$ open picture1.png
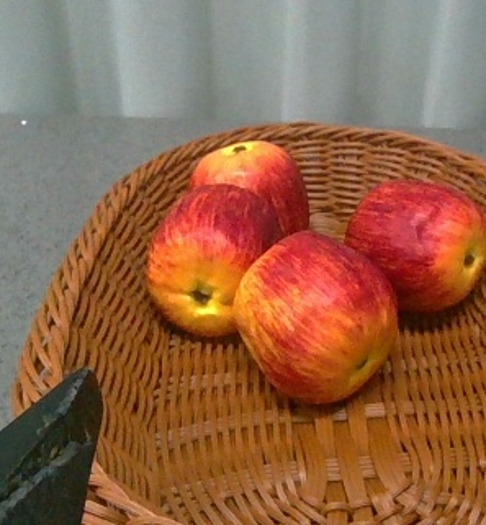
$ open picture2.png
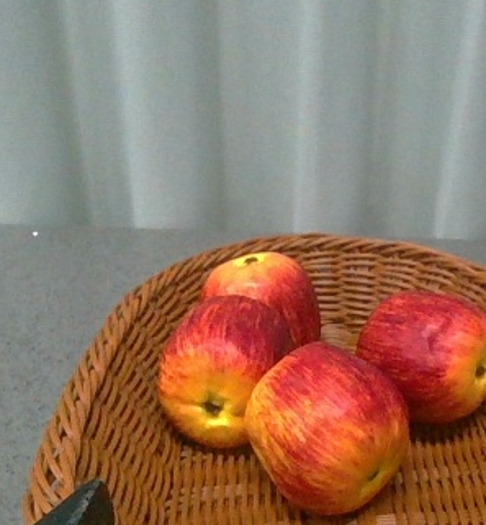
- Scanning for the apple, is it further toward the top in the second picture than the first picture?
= no
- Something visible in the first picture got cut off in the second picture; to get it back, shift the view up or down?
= down
